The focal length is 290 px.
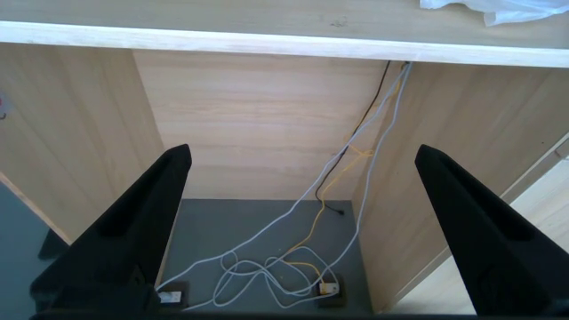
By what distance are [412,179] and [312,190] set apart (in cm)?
49.2

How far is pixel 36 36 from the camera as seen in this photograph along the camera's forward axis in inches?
9.75

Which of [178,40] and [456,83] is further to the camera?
[456,83]

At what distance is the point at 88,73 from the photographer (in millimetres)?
614

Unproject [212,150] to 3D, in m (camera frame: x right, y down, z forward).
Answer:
(-0.261, -0.046, 1.056)

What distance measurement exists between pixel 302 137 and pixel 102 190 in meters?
0.600

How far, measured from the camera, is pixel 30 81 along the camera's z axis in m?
0.472

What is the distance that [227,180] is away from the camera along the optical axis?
117.6 cm

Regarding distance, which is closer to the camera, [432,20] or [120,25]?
[120,25]

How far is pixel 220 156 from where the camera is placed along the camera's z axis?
1.079 m

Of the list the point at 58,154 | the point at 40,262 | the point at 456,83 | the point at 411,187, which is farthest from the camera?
the point at 40,262

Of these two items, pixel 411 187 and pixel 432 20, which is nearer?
pixel 432 20

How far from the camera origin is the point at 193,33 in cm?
24.7

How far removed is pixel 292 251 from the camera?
1135 mm

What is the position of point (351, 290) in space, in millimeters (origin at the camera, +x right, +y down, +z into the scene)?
(231, 449, 1069)

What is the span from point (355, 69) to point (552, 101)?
47.9cm

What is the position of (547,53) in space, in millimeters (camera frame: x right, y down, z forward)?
(227, -96, 267)

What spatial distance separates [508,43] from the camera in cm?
26.9

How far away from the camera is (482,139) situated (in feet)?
1.826

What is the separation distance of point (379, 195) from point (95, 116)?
0.830 meters

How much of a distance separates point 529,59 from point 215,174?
3.335 feet

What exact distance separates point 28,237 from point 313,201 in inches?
40.80

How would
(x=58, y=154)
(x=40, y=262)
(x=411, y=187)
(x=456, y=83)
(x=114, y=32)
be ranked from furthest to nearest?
(x=40, y=262) → (x=411, y=187) → (x=456, y=83) → (x=58, y=154) → (x=114, y=32)
